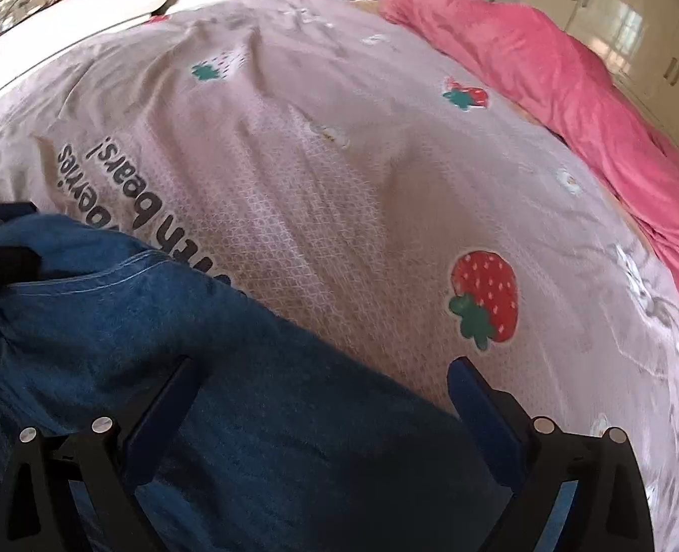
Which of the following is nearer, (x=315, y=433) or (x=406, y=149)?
(x=315, y=433)

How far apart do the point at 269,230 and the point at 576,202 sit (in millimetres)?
309

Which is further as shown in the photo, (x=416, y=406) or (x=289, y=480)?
(x=416, y=406)

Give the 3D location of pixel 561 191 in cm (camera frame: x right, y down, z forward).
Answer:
(23.4, -8.7, 25.1)

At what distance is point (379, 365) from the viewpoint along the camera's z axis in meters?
0.140

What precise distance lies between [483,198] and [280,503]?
0.232 metres

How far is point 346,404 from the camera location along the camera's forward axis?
11.6 cm

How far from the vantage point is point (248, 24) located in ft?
1.013

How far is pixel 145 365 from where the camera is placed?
0.325ft

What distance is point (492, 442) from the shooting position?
72 mm

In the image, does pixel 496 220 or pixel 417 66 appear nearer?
pixel 496 220

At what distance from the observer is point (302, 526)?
0.298ft

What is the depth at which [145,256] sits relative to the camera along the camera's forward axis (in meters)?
0.113

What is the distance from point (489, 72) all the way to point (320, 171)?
0.441m

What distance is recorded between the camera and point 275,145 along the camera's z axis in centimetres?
19.0

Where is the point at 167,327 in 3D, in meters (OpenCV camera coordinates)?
(-0.066, 0.020, 0.105)

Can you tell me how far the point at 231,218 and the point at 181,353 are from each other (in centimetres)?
8.2
